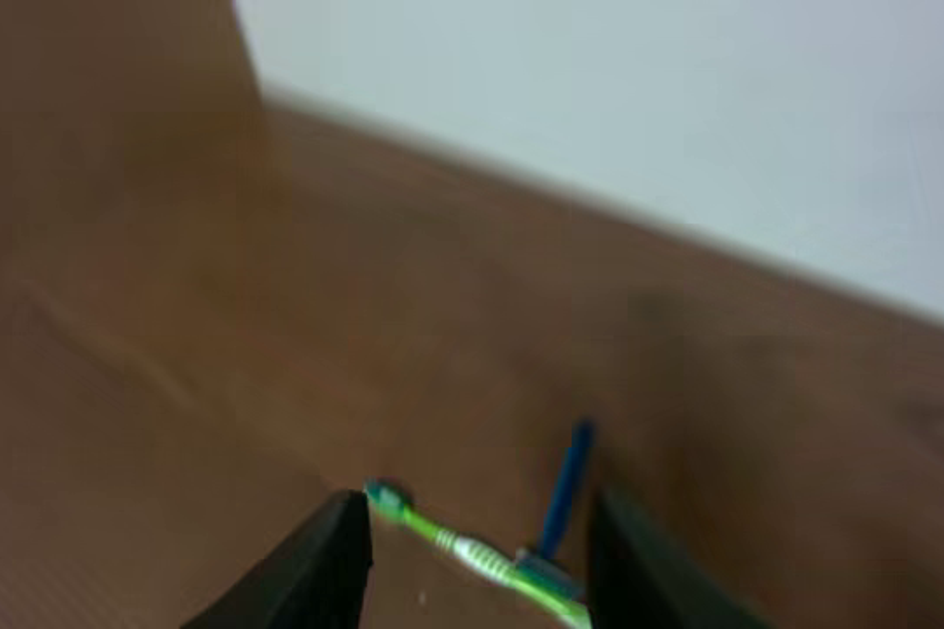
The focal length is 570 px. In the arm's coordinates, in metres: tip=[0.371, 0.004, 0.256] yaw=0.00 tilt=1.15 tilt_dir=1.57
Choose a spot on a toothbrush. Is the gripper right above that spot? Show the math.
Toothbrush: at (478, 556)
Going straight down, the gripper lands: below the picture
Offset right in the picture ≈ 0.011 m
Offset up in the picture ≈ 0.073 m
Picture right, in the arm's axes = (cos(yaw), sin(yaw)) = (cos(0.00), sin(0.00)) = (1.000, 0.000)
Picture up, in the arm's axes = (-sin(yaw), cos(yaw)) = (0.000, 1.000)
Move = offset right * picture right + offset up * picture up = 0.011 * (1.000, 0.000) + 0.073 * (0.000, 1.000) = (0.011, 0.073) m
Goal = tip + move = (0.371, 0.004) + (0.011, 0.073) = (0.382, 0.077) m
Length of the move = sqrt(0.011^2 + 0.073^2) = 0.074 m
Lined up (within 0.02 m)? 0.074 >= 0.02, so no
